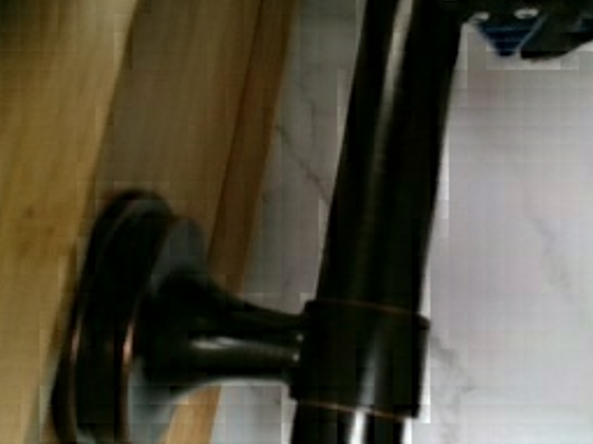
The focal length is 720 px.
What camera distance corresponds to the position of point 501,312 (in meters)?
0.216

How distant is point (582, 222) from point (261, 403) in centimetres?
11.5

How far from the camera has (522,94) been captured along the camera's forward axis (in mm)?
233

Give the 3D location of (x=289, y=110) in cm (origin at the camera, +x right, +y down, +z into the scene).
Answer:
(-0.2, -3.6, 23.6)

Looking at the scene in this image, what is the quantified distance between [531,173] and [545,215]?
0.015 meters

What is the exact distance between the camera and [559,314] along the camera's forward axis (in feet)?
0.704

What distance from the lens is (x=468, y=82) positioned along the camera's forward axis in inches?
9.30

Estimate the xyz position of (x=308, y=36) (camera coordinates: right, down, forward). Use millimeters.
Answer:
(4, -62, 242)

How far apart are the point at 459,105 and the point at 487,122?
0.42 inches

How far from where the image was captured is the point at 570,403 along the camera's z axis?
20.8 centimetres

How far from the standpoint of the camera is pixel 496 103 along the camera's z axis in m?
0.234

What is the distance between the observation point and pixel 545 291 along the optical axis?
217 millimetres

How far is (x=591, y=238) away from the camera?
0.219 metres

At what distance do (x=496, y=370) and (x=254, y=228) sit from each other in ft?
0.283

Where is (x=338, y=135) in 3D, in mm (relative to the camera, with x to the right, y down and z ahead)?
(14, -28, 232)

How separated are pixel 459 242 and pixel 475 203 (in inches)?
0.56

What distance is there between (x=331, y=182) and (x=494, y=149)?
5.5 cm

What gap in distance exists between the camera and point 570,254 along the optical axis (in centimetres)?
21.9
